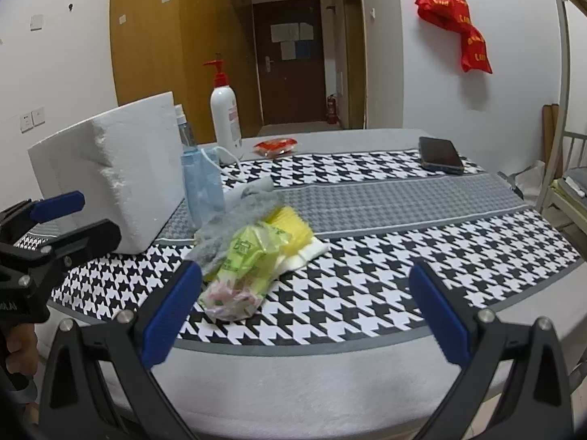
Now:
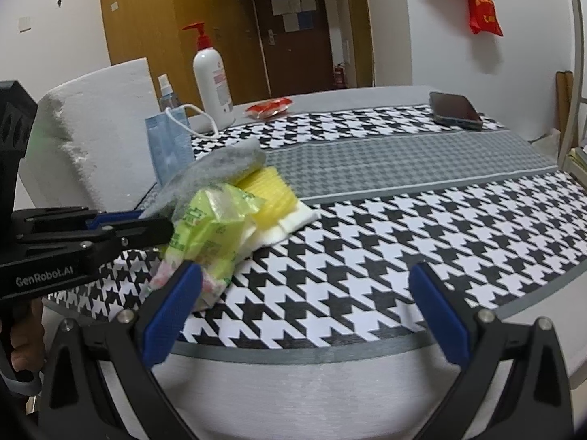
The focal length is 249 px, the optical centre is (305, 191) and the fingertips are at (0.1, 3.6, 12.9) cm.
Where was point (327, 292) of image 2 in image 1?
[340, 304]
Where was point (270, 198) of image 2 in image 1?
[292, 232]
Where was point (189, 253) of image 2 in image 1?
[240, 274]
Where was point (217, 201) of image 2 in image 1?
[262, 236]
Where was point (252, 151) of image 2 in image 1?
[275, 195]
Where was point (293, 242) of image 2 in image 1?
[311, 268]
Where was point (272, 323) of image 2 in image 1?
[300, 327]
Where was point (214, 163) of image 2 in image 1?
[247, 207]
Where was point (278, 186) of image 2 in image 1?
[297, 223]
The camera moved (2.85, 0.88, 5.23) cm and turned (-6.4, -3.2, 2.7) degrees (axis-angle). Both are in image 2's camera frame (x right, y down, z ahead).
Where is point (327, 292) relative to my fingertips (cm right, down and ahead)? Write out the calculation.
Same point in image 1: (340, 304)
Lens distortion: too large to triangulate
Depth by eye ≈ 13.3 cm
Right of the camera ≈ 1.3 cm
Down from the camera ≈ 5.8 cm
From the fingertips = (right, down, depth) − fingertips = (1.3, 5.8, 13.3) − (0.1, 3.6, 12.9) = (1.2, 2.2, 0.4) cm
Between the fingers? no
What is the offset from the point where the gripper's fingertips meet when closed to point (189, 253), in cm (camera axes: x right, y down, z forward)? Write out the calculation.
Same point in image 1: (240, 274)
Lens distortion: too large to triangulate
Depth by eye ≈ 12.0 cm
Right of the camera ≈ -6.2 cm
Down from the camera ≈ 3.3 cm
From the fingertips = (right, down, depth) − fingertips = (-6.2, 3.3, 12.0) − (0.1, 3.6, 12.9) = (-6.3, -0.3, -0.9) cm
Between the fingers? no
